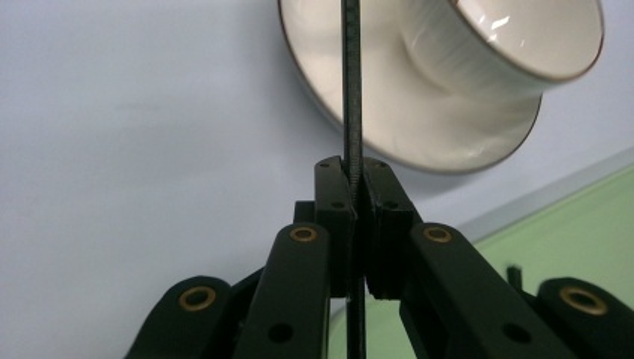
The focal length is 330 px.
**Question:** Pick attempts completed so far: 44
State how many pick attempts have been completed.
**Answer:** 44 pick attempts

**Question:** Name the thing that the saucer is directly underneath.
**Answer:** the cup

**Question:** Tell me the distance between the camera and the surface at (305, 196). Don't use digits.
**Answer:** One hundred eighty millimetres.

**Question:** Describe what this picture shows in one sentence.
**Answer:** A black robotic gripper holds a thin dark rod upright in the view, with a cream-coloured cup and saucer with dark rims on a white surface beyond it and a light green area at the lower right.

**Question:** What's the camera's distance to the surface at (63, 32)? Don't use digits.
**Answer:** One hundred sixty-five millimetres.

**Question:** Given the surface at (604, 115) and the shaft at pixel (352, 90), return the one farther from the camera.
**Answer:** The surface at (604, 115).

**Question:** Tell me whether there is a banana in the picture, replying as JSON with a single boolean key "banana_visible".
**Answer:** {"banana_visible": false}

